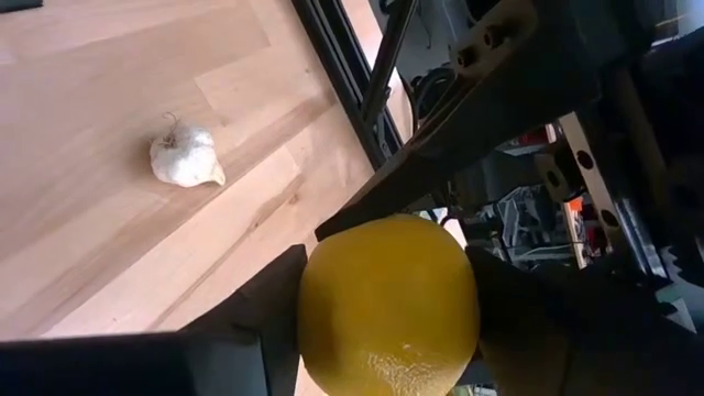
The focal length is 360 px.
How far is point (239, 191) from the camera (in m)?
0.325
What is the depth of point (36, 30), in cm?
22.2
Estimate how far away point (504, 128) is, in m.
0.088
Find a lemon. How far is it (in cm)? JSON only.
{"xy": [389, 308], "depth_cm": 8.1}
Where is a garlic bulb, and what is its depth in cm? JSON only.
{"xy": [187, 166], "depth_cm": 25.0}
